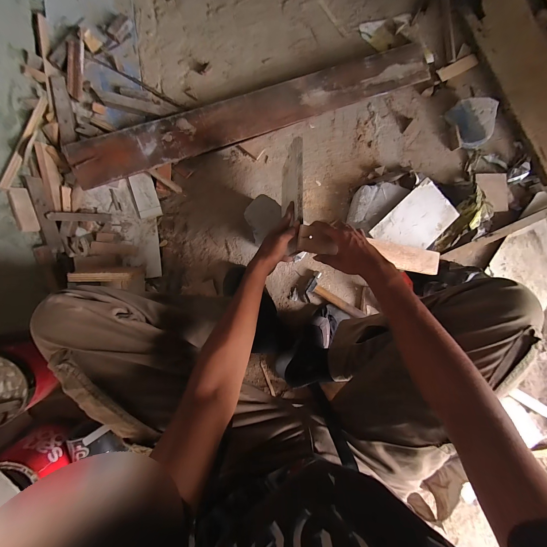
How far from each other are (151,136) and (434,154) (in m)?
0.86

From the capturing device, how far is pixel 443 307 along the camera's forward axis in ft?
1.35

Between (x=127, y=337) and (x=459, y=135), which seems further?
(x=459, y=135)

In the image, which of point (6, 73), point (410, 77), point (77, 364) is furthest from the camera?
point (410, 77)

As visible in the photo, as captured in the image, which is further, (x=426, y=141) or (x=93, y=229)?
(x=426, y=141)

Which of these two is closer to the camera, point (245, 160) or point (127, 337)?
point (127, 337)

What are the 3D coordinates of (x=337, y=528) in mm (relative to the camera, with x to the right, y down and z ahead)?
(58, 229, 220)

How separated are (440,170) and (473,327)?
648 mm

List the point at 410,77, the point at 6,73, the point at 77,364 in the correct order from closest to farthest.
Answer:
the point at 77,364 < the point at 6,73 < the point at 410,77

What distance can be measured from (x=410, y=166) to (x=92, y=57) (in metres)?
0.96

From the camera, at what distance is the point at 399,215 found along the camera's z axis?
68.6 centimetres

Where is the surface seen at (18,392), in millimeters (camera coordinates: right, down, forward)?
(-517, 241, 498)

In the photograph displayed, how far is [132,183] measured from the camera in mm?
666

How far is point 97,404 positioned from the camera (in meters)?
0.34

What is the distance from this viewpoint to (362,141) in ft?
2.53

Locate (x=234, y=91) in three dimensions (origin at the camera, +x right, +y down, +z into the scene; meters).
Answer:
(-0.117, -0.541, 0.729)

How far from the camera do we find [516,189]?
0.82 m

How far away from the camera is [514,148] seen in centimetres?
83.7

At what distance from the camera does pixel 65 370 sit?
1.081ft

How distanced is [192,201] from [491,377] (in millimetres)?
734

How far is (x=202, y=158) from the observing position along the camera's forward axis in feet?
2.34

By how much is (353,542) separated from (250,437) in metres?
0.19

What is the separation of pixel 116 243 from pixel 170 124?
0.35m
